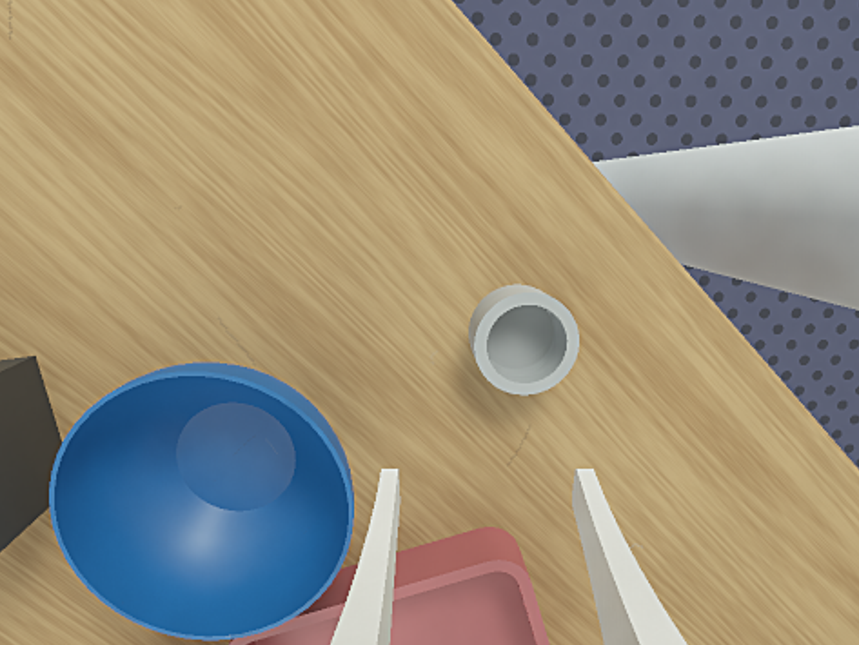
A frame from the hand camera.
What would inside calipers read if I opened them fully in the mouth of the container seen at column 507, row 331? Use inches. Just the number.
1.0
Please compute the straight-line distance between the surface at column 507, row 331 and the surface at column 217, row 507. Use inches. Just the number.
4.5
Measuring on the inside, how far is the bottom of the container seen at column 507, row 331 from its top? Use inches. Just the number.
0.6
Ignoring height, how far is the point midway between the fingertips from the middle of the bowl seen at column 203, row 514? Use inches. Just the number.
3.1
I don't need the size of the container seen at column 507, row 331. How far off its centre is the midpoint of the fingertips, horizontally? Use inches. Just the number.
1.2
